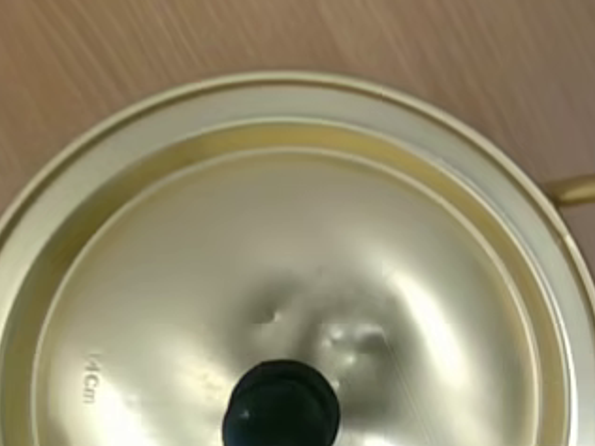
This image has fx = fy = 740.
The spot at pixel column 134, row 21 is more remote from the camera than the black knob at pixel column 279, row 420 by 0.106 m.
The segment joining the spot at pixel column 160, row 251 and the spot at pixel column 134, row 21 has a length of 0.105 m.
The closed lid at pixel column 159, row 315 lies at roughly 0.192 m from the camera.
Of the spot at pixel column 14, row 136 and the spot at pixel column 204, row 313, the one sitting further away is the spot at pixel column 14, row 136.
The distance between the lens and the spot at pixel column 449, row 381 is 0.179 m.
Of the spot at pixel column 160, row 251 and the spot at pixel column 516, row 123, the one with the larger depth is the spot at pixel column 516, row 123.
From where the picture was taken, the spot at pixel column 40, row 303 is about 0.199 m away.
